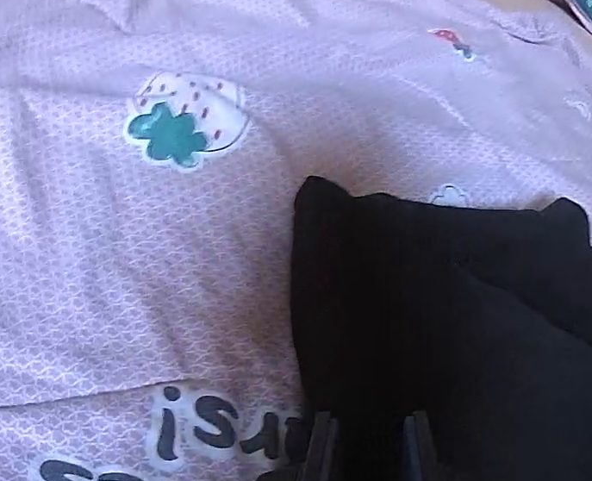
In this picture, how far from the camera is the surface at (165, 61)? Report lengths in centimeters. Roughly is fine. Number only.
27

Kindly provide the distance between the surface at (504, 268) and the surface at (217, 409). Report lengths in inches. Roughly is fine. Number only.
6

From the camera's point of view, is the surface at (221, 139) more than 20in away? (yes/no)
no

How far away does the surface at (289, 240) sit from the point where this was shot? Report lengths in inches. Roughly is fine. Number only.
9

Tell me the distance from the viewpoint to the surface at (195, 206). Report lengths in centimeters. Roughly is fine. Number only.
22

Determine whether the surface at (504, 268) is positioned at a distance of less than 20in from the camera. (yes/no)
yes

